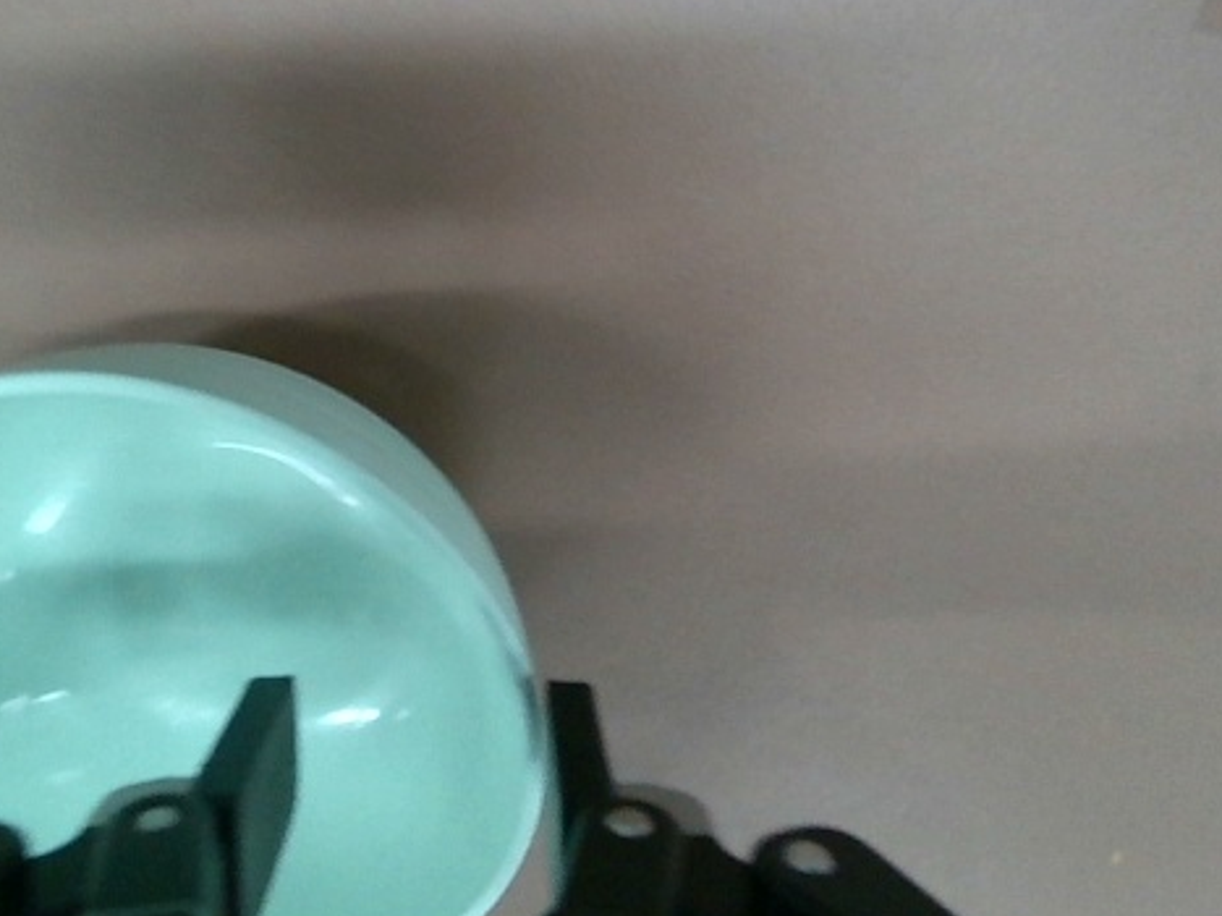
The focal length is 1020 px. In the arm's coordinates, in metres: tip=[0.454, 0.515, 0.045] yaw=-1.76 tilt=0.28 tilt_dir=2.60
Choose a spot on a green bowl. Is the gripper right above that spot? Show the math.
Green bowl: at (22, 587)
Where the gripper would land: (442, 647)
Error right in the picture: about -0.080 m
Error up in the picture: about 0.009 m
Picture right, in the arm's axes = (cos(yaw), sin(yaw)) = (cos(-1.76), sin(-1.76)) = (-0.188, -0.982)
Picture up, in the arm's axes = (-sin(yaw), cos(yaw)) = (0.982, -0.188)
Move = error right * picture right + error up * picture up = -0.080 * (-0.188, -0.982) + 0.009 * (0.982, -0.188) = (0.024, 0.077) m
Target = tip + move = (0.454, 0.515) + (0.024, 0.077) = (0.478, 0.592) m
Length of the move = sqrt(0.024^2 + 0.077^2) = 0.081 m
Lined up (within 0.02 m)? 0.081 >= 0.02, so no
